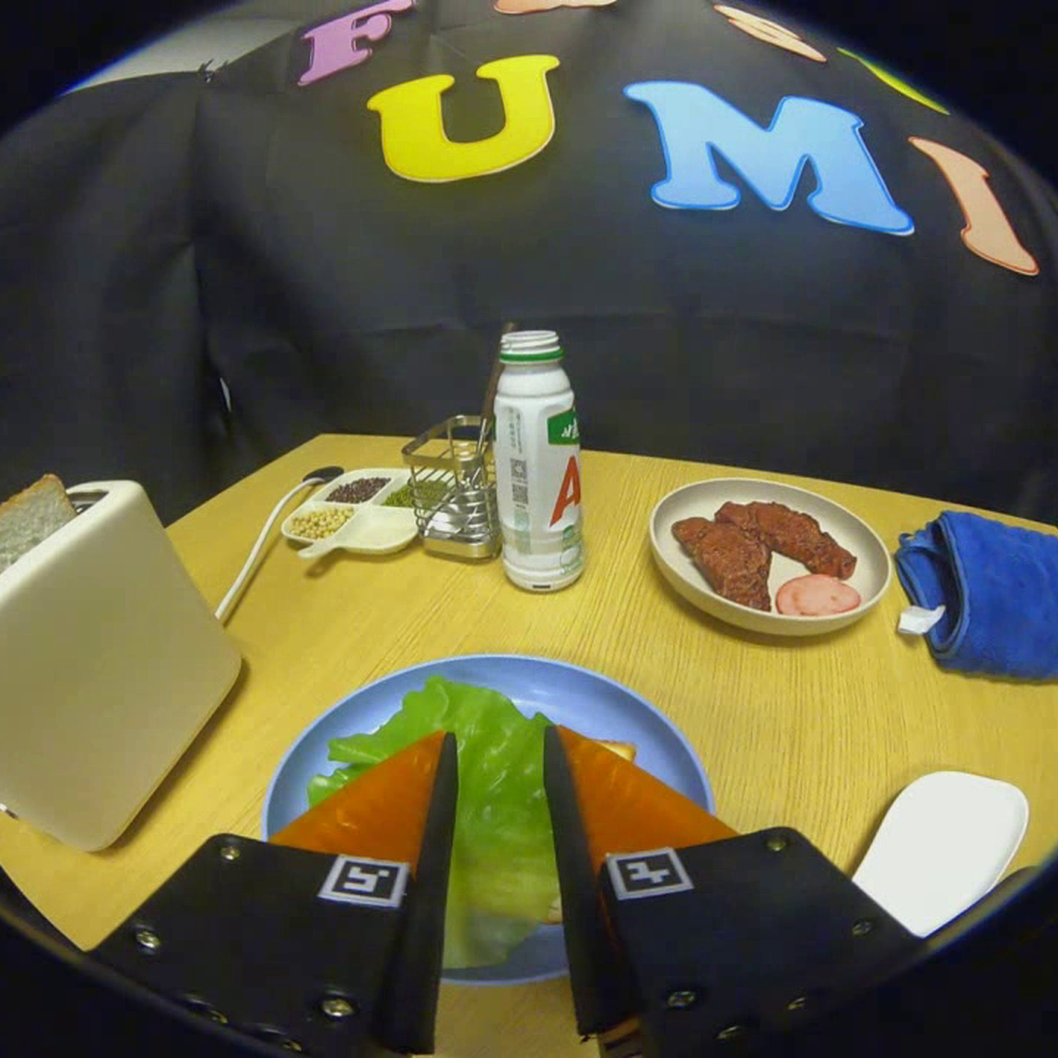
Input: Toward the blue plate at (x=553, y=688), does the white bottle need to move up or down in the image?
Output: down
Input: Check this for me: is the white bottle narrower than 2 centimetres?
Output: no
